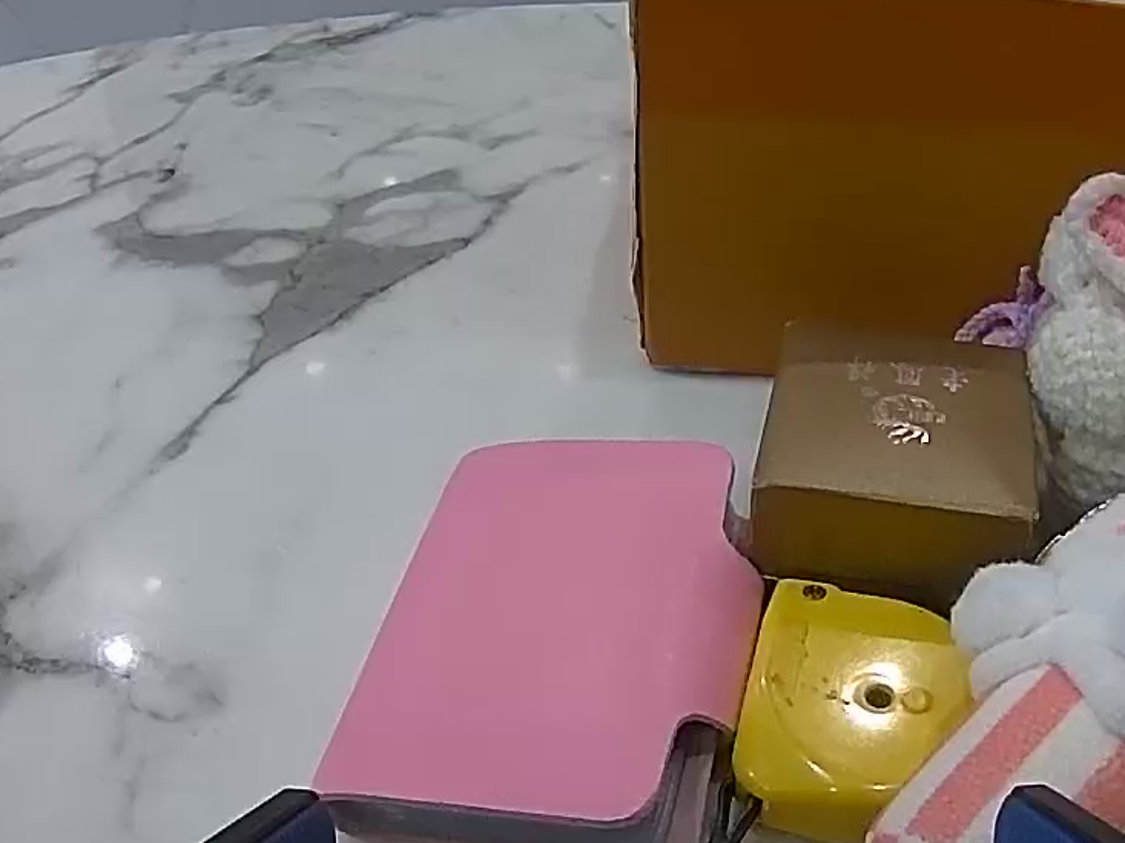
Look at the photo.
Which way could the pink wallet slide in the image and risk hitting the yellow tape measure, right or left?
right
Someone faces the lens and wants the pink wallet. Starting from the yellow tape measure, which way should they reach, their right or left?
right
